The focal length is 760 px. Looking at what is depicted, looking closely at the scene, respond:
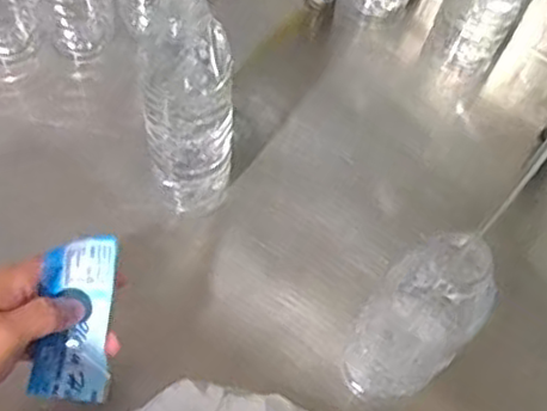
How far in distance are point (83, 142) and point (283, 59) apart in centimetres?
20.2

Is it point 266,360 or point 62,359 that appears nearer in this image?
point 62,359

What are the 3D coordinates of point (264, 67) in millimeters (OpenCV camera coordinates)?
(-9, -127, 693)

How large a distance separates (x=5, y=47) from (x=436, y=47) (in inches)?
15.14

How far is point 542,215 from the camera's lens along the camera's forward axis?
27.59 inches

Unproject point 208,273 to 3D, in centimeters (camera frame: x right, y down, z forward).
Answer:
(-5.0, 5.1, 58.4)

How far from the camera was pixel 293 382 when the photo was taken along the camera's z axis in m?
0.569

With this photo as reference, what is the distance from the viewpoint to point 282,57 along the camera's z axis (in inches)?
27.77

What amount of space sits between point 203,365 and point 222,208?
0.124m

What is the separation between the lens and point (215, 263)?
1.923 ft

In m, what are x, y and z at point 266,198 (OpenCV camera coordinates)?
(-0.006, -0.006, 0.617)

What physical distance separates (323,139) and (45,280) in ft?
0.950

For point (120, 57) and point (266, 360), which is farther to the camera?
point (120, 57)

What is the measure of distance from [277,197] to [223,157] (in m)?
0.081

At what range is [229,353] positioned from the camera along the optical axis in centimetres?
56.8

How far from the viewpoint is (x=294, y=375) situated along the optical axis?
0.571m

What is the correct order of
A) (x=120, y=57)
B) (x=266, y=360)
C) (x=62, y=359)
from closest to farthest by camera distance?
(x=62, y=359) → (x=266, y=360) → (x=120, y=57)

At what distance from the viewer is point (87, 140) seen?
69.3 cm

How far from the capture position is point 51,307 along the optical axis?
0.420 meters

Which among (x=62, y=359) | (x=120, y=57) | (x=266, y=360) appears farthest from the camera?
(x=120, y=57)

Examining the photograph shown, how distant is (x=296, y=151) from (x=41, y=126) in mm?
229

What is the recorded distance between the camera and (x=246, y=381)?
565mm
